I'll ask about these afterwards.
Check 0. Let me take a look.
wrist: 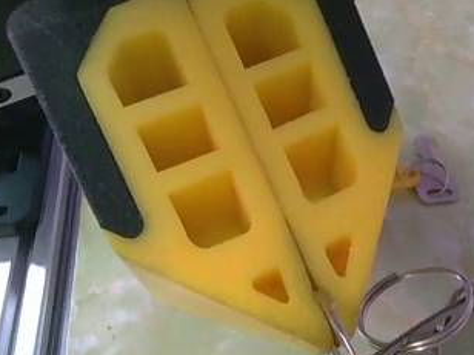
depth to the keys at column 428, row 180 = 33.1 centimetres
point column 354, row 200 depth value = 9.6 centimetres
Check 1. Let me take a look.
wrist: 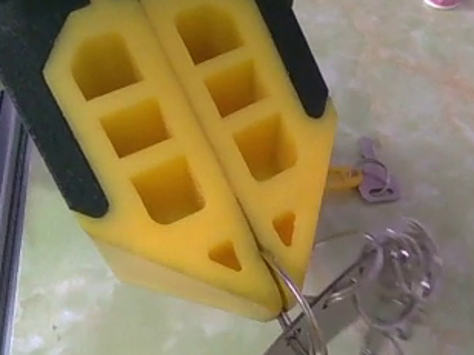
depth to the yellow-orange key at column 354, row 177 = 34.8 centimetres
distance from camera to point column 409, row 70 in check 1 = 41.7 centimetres
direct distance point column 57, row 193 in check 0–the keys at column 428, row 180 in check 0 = 21.0 centimetres
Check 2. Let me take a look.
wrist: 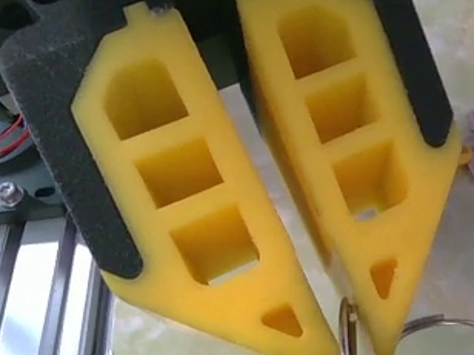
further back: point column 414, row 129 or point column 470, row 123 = Point column 470, row 123
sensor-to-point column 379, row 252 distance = 8.9 centimetres
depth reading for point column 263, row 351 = 8.9 centimetres
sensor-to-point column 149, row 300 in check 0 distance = 30.2 centimetres
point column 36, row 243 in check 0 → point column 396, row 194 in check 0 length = 19.4 centimetres
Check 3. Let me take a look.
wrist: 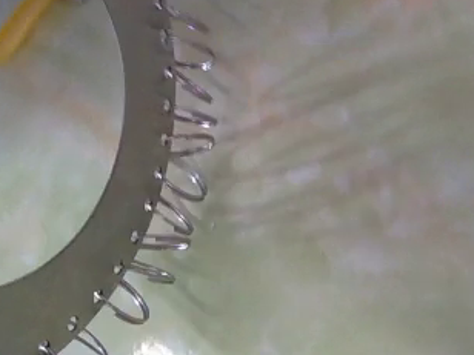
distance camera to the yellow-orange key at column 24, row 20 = 28.5 centimetres
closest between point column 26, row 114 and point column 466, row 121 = Point column 466, row 121
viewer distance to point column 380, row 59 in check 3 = 21.0 centimetres
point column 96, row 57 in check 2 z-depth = 9.0 centimetres
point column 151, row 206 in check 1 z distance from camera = 11.1 centimetres
